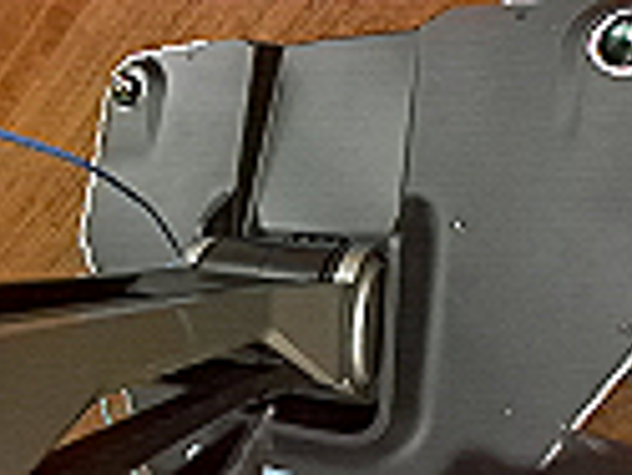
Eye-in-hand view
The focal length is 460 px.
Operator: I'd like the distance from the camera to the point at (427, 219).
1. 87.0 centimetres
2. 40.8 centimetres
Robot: 2
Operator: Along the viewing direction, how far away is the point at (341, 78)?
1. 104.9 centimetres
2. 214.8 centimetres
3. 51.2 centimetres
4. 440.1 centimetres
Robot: 3
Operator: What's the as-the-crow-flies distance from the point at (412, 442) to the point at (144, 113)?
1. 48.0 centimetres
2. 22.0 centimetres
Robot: 1
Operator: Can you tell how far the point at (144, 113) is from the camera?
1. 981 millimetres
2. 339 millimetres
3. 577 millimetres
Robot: 3
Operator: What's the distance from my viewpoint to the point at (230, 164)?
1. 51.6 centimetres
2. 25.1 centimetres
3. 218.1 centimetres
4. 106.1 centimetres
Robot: 1
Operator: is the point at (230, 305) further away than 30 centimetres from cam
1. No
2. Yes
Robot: 1
